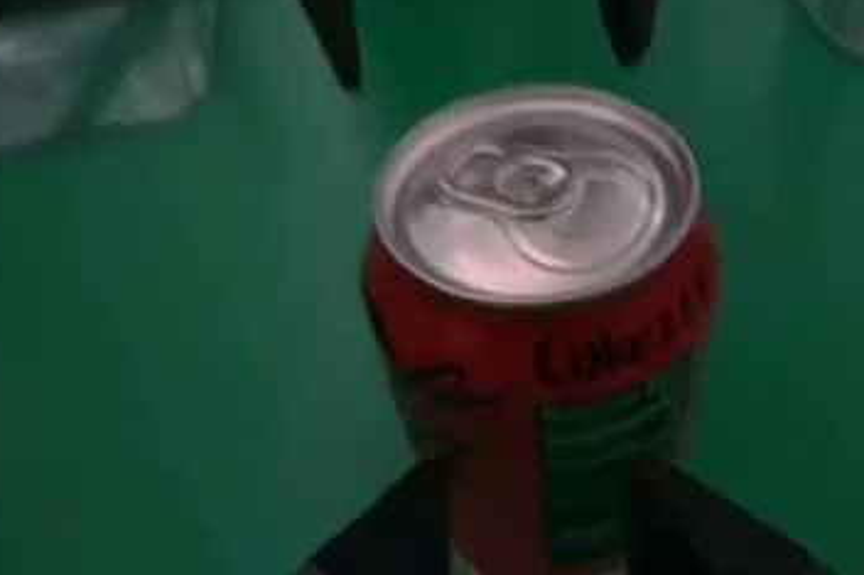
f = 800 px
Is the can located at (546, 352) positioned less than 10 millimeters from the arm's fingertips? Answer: No.
